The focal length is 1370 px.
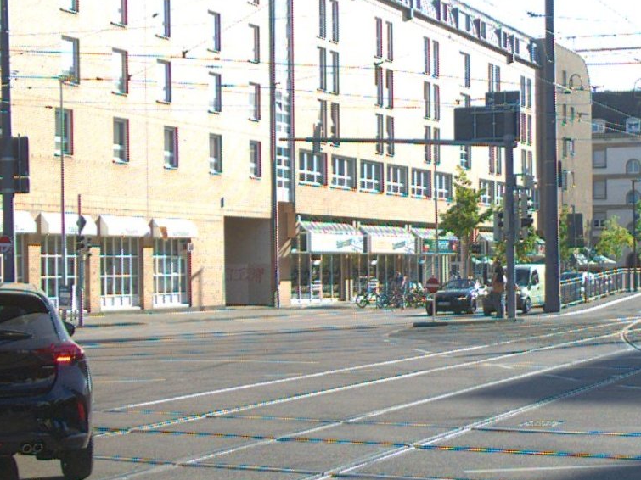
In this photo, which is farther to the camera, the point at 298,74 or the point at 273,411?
the point at 298,74

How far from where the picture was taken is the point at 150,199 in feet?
199

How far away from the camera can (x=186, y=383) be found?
1697 cm

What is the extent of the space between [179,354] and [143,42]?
39595 millimetres

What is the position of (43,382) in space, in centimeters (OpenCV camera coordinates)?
(-192, 95, 973)

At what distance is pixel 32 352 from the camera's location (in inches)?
383

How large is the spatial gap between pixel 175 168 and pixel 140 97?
3857 millimetres

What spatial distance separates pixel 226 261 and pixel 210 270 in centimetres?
699

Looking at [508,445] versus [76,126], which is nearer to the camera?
[508,445]

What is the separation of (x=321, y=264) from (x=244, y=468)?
67447 millimetres

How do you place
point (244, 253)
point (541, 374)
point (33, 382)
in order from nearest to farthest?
point (33, 382), point (541, 374), point (244, 253)

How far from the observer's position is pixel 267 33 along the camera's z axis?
2770 inches

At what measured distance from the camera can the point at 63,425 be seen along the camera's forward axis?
9693 mm

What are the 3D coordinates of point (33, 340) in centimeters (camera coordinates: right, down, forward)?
(-199, 67, 973)

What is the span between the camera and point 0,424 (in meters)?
9.52

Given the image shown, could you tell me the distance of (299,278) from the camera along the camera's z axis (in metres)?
75.1

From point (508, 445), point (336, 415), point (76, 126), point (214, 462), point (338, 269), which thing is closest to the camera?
point (214, 462)

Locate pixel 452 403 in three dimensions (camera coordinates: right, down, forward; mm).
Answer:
(1397, 1644, 14341)

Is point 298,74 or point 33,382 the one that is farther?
point 298,74

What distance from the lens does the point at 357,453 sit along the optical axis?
10718mm

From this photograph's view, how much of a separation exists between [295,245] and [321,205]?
11.9 ft

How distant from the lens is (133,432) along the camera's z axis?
39.7 feet

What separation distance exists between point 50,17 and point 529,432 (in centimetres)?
4529
